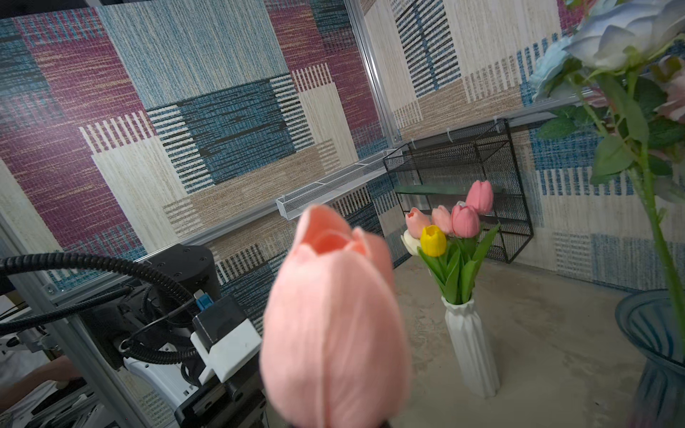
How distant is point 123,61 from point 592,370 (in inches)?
43.95

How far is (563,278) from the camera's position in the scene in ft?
1.927

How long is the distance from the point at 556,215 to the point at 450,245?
0.418 meters

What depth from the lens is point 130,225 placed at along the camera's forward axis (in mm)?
599

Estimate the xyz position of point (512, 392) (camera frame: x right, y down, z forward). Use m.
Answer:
(0.301, 0.292, 0.416)

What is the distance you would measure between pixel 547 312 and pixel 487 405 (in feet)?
0.819

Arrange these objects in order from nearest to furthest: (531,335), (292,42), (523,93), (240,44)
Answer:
1. (531,335)
2. (523,93)
3. (240,44)
4. (292,42)

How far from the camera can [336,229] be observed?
0.206 ft

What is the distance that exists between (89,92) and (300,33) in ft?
1.842

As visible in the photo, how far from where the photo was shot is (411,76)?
747 mm

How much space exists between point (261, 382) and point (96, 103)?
0.773 m

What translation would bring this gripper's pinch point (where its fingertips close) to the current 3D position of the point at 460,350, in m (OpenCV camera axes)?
(0.210, 0.172, 0.320)

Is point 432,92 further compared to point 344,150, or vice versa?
point 344,150

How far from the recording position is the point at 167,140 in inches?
24.41

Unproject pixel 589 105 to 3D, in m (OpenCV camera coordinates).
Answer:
(0.311, -0.123, 0.297)

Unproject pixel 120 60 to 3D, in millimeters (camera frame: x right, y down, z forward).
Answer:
(-518, -334, 568)

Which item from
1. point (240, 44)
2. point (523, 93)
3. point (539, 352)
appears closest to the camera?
point (539, 352)

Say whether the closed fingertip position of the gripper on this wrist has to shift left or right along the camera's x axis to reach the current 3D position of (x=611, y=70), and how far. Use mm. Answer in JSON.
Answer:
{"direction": "right", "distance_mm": 257}

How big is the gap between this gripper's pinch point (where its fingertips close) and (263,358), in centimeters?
3.0

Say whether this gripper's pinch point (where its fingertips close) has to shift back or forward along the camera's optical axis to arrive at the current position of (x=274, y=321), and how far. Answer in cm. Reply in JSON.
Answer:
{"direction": "back", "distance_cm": 4.0}

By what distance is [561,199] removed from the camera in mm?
557

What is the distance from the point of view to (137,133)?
1.945 feet

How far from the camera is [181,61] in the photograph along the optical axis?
622 mm

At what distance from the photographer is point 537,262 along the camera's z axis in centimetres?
65.2

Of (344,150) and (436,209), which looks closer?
(436,209)

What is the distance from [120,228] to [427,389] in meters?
0.767

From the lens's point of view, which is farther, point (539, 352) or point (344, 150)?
point (344, 150)
